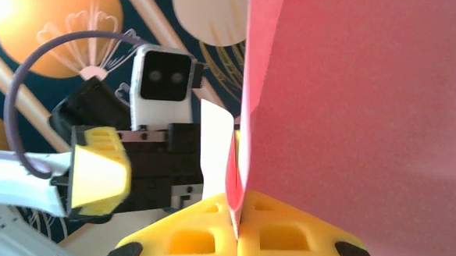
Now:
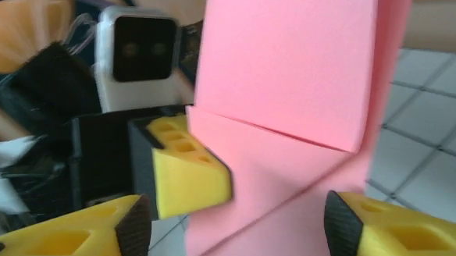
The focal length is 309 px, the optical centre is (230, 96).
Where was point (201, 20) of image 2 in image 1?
[239, 42]
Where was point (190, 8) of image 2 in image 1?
[230, 30]
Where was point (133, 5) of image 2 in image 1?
[178, 24]
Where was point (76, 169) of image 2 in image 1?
moved
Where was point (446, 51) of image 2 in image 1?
out of view
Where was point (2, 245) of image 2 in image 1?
on the gripper
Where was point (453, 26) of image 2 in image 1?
out of view
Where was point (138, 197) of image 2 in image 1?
on the gripper
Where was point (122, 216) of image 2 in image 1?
on the gripper
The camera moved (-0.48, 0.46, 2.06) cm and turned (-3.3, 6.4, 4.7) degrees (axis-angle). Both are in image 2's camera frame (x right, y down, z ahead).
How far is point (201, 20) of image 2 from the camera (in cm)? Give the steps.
Same point in image 1: (239, 42)
Lens distortion: small
With the camera's turn undone = (239, 42) rotated by (3.3, -6.4, -4.7) degrees = (199, 24)
Shift in y = 24 - 20 = 4 px, too small to triangulate
Depth by eye ≈ 76.5 cm
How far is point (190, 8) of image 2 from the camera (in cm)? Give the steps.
Same point in image 1: (230, 30)
Lens distortion: small
With the camera's turn undone = (230, 30) rotated by (3.3, -6.4, -4.7) degrees = (189, 12)
Shift in y = 12 - 8 = 4 px, too small to triangulate
Depth by eye ≈ 75.0 cm
